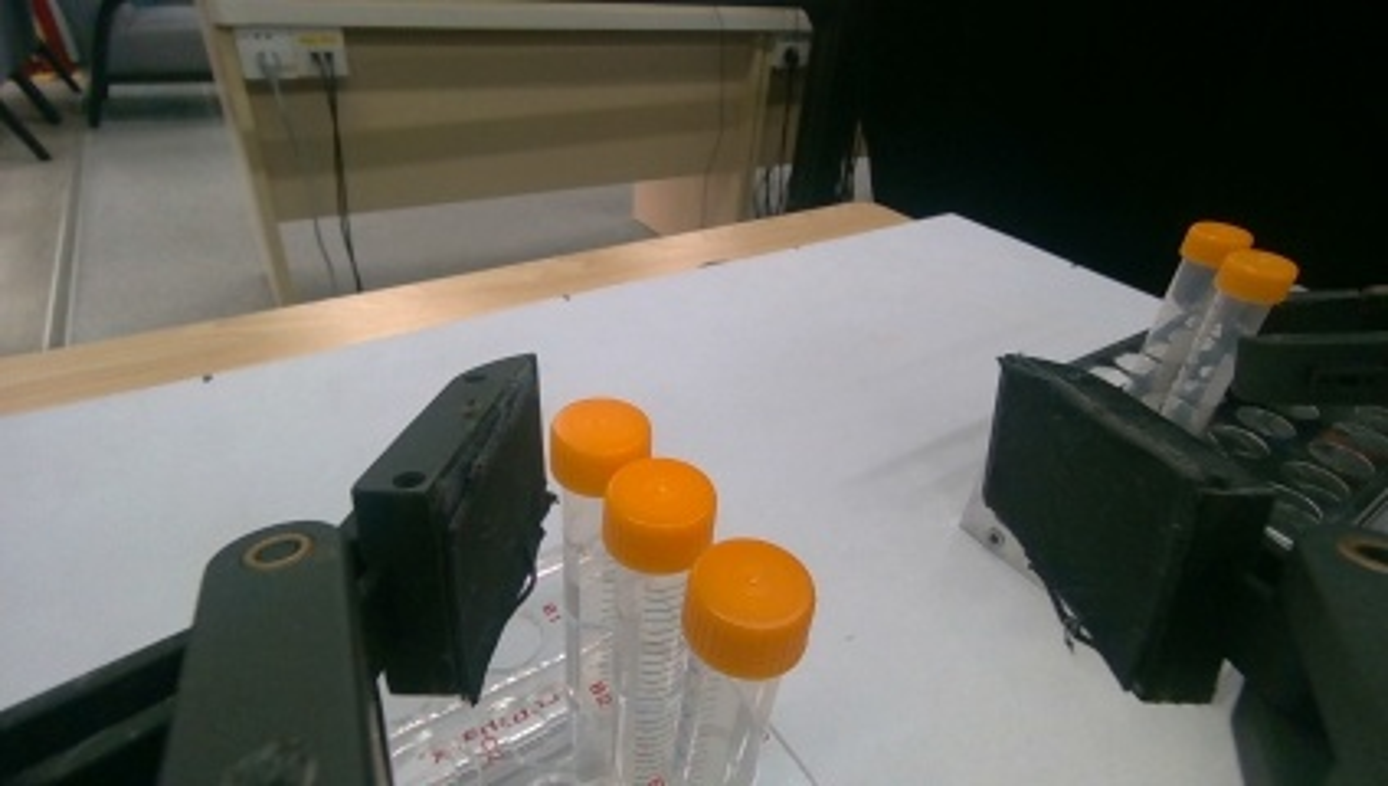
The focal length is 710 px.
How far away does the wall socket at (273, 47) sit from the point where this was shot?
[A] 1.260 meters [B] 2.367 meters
A
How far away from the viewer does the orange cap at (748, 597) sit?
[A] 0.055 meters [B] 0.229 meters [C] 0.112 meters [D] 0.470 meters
C
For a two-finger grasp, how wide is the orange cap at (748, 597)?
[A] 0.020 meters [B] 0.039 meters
A
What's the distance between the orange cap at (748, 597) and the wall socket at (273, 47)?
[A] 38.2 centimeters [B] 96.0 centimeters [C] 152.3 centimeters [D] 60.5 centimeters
C
